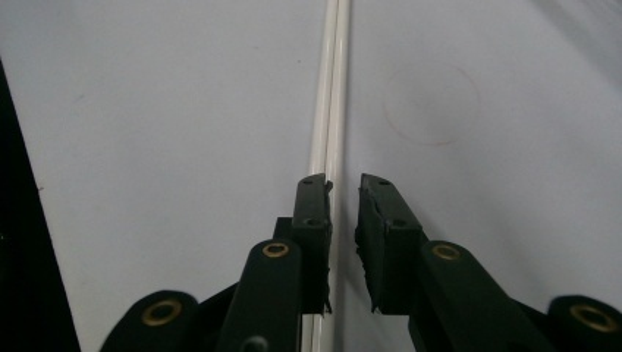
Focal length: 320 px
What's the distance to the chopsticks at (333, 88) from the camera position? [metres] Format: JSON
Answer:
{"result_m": 0.139}
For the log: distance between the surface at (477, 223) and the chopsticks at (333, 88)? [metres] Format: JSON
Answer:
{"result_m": 0.079}
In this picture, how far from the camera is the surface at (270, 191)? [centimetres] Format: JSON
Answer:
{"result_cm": 13.1}
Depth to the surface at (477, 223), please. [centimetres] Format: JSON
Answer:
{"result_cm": 11.7}
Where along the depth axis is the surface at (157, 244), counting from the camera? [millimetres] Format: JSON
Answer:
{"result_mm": 131}
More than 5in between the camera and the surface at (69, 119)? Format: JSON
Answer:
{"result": true}
